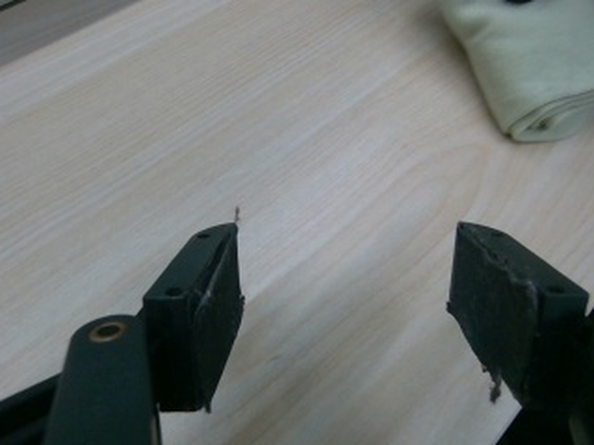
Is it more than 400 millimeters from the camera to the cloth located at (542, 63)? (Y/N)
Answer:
N.
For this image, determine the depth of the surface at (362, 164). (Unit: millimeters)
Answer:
About 148 millimeters.
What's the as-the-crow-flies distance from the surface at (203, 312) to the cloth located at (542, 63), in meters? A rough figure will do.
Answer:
The distance is about 0.16 meters.
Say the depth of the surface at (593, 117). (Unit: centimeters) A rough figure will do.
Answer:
It's roughly 16 centimeters from the lens.
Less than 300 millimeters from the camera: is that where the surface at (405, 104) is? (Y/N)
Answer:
Y.
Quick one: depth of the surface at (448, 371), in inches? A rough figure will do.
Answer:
The surface at (448, 371) sits about 5 inches away.
